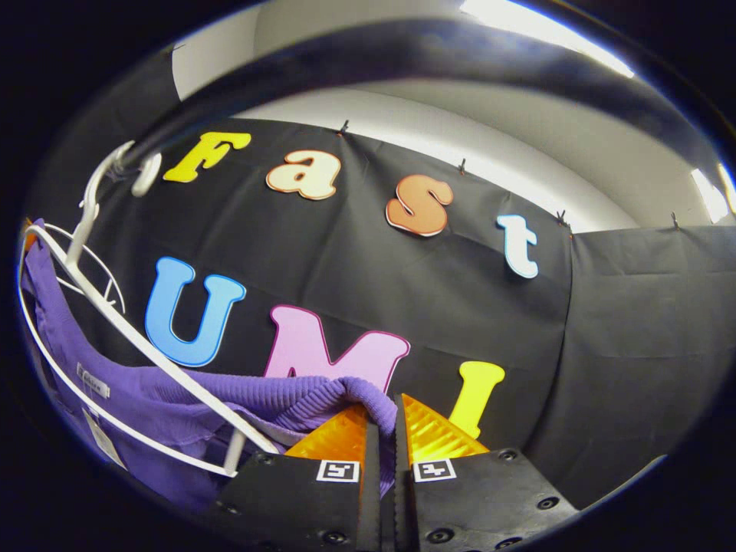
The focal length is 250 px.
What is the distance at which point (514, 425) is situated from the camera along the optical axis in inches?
18.44

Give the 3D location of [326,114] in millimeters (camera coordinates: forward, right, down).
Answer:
(1033, -239, -981)

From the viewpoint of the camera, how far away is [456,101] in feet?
4.029

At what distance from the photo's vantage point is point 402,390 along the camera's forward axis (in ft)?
1.607

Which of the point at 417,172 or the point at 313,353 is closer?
the point at 313,353

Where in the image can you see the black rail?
[381, 46]

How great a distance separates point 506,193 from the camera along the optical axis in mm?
858

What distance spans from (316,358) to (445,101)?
1.904m

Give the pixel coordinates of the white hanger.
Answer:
(159, 357)

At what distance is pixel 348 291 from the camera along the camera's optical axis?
0.578 meters

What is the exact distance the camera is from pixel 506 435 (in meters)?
0.456

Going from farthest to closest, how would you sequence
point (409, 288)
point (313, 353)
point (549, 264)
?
point (549, 264)
point (409, 288)
point (313, 353)

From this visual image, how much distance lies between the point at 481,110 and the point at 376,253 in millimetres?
1608

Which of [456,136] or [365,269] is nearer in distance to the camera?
[365,269]

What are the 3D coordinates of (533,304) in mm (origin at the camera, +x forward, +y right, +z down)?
(643, 521, 101)

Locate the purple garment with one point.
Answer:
[143, 391]

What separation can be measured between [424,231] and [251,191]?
0.543 meters

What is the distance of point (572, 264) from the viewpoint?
78.4cm

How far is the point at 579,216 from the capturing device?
1.042 metres

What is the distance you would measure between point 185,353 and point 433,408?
0.626 m
